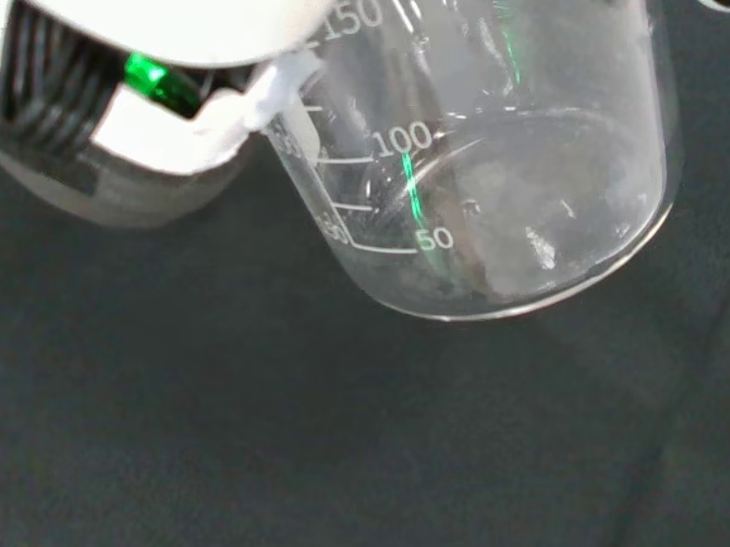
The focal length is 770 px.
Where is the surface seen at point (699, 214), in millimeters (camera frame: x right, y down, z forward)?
(140, -25, 325)

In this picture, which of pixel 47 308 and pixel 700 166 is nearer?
pixel 47 308

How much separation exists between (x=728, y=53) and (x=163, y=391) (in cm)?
28.2

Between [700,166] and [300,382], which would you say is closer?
[300,382]

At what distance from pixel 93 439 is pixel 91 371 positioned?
0.072ft

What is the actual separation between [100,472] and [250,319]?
6.8 cm

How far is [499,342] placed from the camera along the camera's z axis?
292 millimetres

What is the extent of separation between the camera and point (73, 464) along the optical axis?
0.248m

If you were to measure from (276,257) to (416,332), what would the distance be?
0.058m

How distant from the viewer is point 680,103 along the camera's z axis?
1.100 feet

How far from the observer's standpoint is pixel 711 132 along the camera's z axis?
0.335m

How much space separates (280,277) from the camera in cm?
27.6

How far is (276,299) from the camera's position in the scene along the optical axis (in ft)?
0.901

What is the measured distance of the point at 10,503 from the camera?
0.791 feet

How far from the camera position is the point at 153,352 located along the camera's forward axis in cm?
26.1

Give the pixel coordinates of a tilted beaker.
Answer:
[491,156]

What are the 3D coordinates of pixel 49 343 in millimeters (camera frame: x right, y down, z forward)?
(-103, 23, 253)

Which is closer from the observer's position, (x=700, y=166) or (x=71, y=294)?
(x=71, y=294)
